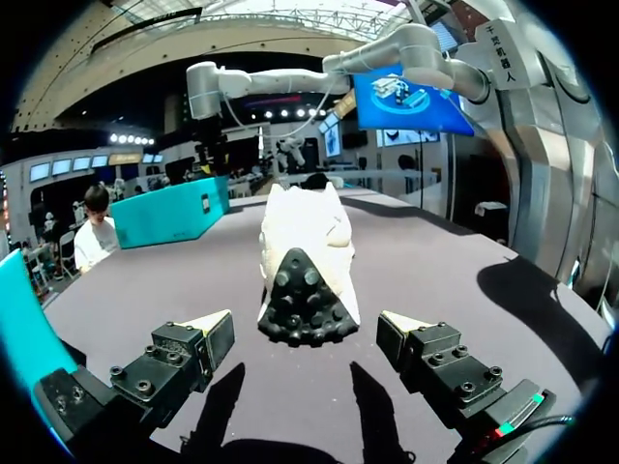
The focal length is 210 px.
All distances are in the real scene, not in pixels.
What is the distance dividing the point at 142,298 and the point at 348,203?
0.65m

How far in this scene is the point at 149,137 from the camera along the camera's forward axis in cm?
391.0

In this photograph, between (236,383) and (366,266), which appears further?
(366,266)

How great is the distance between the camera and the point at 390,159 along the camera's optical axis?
4.25 metres

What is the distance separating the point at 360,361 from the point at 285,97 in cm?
660.0

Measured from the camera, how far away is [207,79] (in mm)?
425

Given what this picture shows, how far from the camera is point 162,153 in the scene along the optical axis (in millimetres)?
4538

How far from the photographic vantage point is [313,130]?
5717 millimetres

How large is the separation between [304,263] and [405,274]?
174mm

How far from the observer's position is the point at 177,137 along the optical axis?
4229 millimetres

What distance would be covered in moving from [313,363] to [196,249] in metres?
0.35

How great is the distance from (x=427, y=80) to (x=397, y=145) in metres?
4.20

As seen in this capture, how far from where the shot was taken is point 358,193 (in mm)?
889

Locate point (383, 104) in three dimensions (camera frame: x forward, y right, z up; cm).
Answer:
(133.6, 61.9, 107.7)

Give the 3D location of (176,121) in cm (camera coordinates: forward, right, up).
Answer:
(398.1, -348.9, 307.7)

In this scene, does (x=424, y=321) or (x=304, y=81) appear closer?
(x=424, y=321)

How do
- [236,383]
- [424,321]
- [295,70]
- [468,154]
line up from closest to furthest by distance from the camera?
[236,383]
[424,321]
[295,70]
[468,154]

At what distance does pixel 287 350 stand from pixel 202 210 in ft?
1.53

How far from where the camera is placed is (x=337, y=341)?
0.517ft

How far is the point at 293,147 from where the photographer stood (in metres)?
3.24

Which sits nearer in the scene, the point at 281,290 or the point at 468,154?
the point at 281,290

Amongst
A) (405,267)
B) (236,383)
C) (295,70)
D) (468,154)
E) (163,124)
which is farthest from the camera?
(163,124)

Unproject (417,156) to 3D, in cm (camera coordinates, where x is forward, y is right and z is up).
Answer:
(322.3, 205.2, 150.9)
